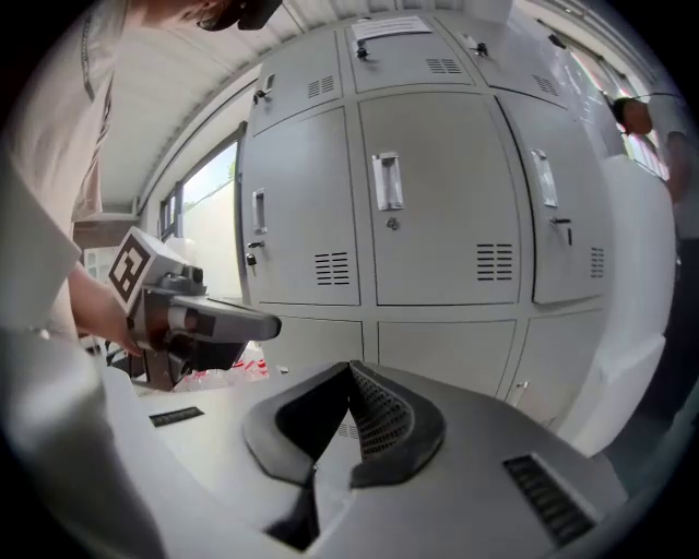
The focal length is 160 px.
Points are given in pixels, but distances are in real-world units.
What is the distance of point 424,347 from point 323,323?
201 mm

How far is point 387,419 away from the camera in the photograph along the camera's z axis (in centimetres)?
6.8

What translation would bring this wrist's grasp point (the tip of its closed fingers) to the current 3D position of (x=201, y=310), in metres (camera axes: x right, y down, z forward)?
(-0.122, -0.027, 0.007)

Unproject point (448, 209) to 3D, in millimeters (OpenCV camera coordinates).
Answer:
(159, -116, 234)

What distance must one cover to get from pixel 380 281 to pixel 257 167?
1.312 ft

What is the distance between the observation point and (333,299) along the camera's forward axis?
1.043ft

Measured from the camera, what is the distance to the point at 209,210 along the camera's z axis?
1491mm

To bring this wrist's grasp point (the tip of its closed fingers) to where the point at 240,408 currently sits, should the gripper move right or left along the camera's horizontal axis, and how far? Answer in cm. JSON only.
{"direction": "left", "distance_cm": 3.5}

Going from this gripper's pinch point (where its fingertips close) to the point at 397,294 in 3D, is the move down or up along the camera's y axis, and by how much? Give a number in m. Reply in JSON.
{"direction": "up", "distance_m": 0.028}

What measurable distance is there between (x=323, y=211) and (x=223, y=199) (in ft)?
6.012

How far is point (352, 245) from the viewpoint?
29.1 centimetres

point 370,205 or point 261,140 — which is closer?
point 370,205

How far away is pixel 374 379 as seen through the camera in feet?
0.268

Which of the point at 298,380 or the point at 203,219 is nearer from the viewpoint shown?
the point at 298,380

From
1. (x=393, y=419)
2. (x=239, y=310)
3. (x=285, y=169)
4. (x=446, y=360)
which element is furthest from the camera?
(x=285, y=169)

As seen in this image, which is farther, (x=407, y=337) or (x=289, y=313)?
(x=289, y=313)

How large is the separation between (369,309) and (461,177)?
28.1 centimetres

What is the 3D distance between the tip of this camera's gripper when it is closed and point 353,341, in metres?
0.222

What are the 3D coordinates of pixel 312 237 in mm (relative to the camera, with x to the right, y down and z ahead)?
(-73, -83, 312)

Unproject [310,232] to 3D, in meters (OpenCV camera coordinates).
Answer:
(-0.078, -0.094, 0.312)

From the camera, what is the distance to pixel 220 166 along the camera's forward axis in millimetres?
1367

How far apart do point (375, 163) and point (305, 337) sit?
1.244ft

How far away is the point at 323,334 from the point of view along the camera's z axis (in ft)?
1.101

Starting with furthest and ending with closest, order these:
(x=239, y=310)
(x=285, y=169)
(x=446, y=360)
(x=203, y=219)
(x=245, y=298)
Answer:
1. (x=203, y=219)
2. (x=245, y=298)
3. (x=285, y=169)
4. (x=446, y=360)
5. (x=239, y=310)

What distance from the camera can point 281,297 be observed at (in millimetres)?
357

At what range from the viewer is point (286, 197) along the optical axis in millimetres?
317

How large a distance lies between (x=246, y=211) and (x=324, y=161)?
0.757 feet
